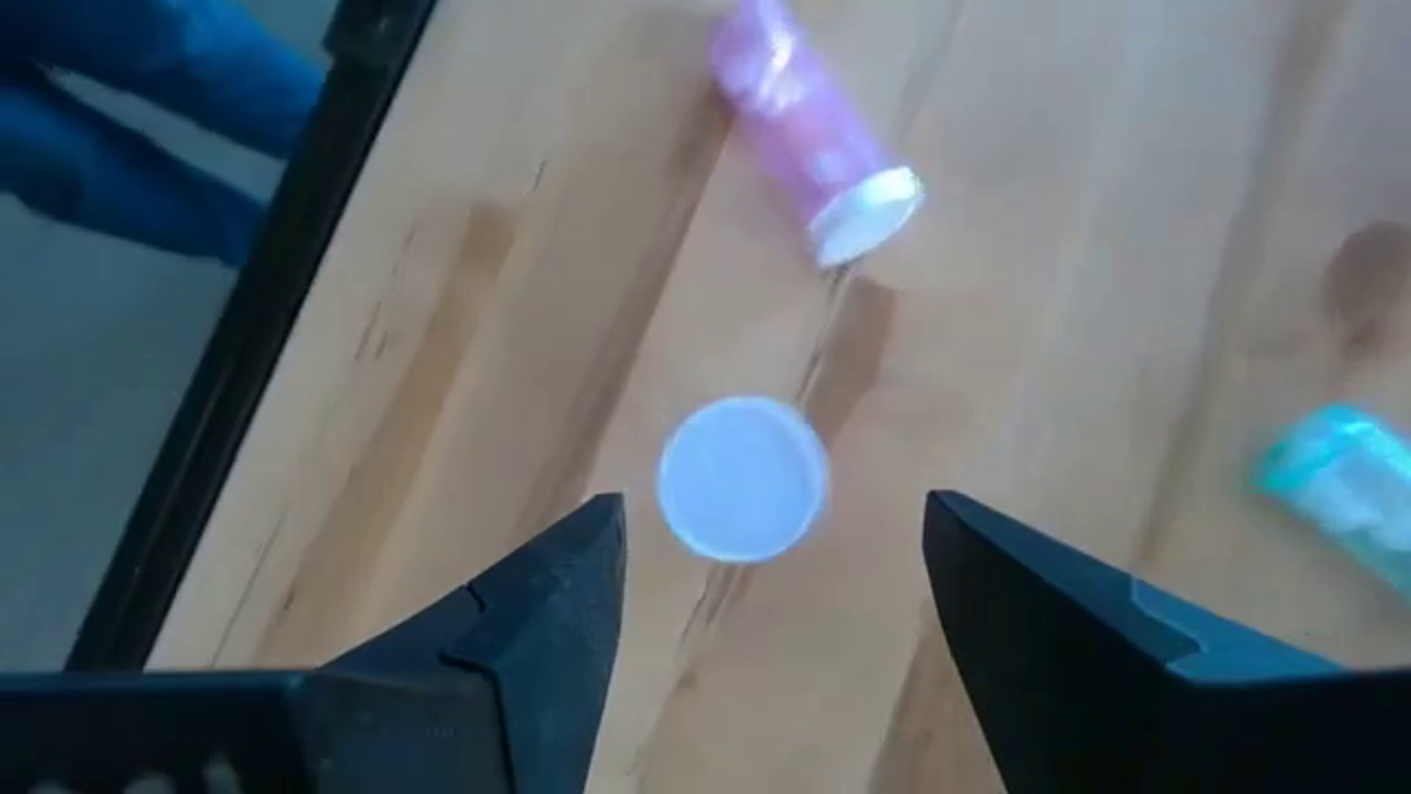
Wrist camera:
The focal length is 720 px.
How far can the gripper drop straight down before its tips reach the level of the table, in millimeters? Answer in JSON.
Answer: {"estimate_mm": 65}
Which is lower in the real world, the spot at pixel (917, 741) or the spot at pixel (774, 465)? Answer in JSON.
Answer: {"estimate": "spot at pixel (917, 741)"}
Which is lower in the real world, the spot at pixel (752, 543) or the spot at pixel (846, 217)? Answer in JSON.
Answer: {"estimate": "spot at pixel (846, 217)"}
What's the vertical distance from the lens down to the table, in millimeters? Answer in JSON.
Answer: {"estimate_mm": 176}
